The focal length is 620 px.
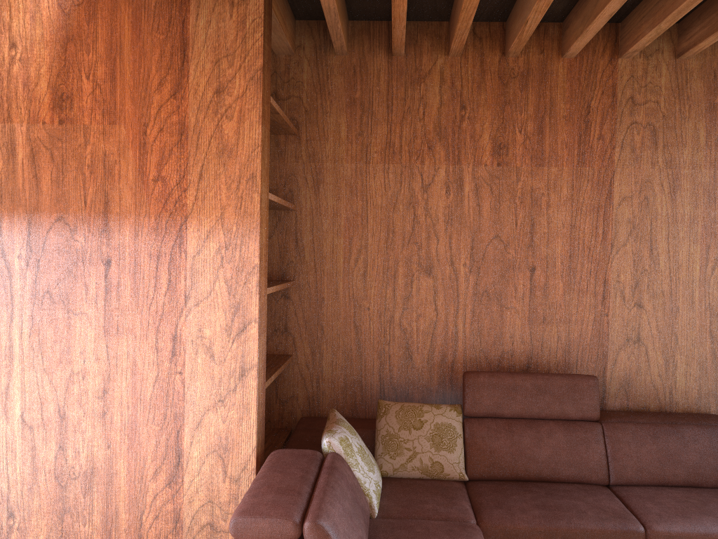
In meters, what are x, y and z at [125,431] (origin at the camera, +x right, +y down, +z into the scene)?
(-0.92, 0.60, 2.35)

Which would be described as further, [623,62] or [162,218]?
[623,62]

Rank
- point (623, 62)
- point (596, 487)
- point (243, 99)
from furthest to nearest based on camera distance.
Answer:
point (623, 62), point (596, 487), point (243, 99)

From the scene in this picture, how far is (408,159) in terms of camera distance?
3.12 meters

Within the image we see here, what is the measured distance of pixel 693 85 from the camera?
3052mm

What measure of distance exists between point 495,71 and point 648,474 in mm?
2013

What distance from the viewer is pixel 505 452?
9.15 feet

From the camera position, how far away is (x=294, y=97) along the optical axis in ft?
10.3

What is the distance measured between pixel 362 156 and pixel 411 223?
42 cm

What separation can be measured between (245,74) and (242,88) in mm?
53

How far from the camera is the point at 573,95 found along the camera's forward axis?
10.1 feet

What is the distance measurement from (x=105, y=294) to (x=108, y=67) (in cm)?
85

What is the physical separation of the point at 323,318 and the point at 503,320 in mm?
905

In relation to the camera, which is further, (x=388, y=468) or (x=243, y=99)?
(x=388, y=468)

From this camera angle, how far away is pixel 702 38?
2.80 meters

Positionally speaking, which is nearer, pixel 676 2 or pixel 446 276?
pixel 676 2

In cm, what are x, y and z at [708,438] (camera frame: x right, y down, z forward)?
(153, 74, 280)

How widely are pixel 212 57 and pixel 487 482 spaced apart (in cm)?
209

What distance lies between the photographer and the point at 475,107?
309cm

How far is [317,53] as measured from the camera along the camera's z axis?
3.12m

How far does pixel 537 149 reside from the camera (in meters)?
3.09

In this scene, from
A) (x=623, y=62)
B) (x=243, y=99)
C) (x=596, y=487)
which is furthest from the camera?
(x=623, y=62)

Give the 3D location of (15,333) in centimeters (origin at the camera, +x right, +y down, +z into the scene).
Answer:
(-134, 23, 236)
